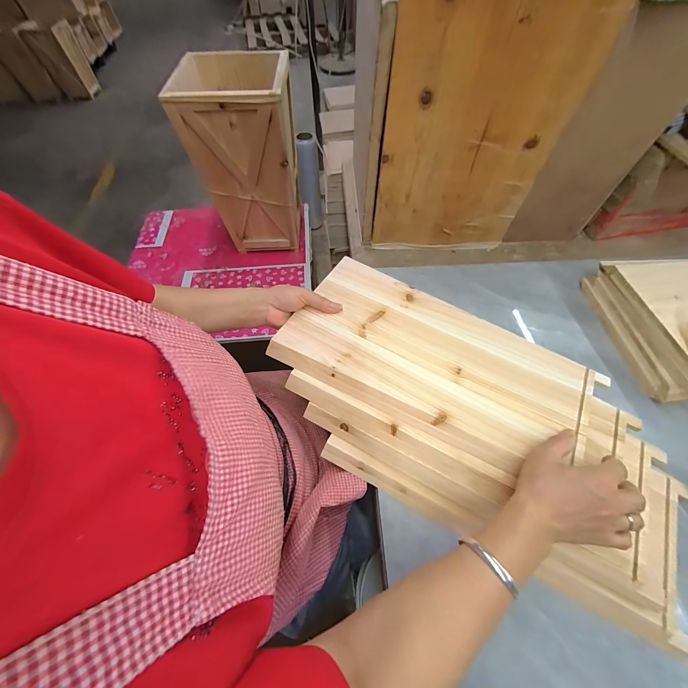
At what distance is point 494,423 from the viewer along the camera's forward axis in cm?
38.1

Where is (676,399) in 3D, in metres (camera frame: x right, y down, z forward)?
(0.507, 0.084, 0.445)

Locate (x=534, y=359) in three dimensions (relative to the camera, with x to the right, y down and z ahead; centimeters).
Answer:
(28.1, 2.2, 43.1)

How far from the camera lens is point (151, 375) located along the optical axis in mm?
224

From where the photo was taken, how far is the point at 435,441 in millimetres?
382

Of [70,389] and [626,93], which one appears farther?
[626,93]

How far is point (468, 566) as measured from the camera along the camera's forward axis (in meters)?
0.27

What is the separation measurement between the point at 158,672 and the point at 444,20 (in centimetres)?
62.0

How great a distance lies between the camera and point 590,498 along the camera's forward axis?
11.47 inches

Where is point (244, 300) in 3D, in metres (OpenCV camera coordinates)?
(-0.150, -0.066, 0.443)

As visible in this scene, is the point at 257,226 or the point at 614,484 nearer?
the point at 614,484

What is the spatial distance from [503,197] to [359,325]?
1.275ft

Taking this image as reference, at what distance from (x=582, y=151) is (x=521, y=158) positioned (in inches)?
3.63

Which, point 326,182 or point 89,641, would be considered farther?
point 326,182

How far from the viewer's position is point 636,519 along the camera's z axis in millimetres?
311

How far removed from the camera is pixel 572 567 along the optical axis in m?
0.34

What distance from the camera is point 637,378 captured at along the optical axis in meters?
0.47

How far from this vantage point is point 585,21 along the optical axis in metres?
0.35

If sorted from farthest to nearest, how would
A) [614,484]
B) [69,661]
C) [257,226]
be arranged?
[257,226] → [614,484] → [69,661]

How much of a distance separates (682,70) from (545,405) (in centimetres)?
49.3

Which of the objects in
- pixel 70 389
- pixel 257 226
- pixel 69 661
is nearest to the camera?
pixel 69 661

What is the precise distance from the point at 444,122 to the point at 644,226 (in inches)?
22.12

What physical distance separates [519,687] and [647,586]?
17.6cm
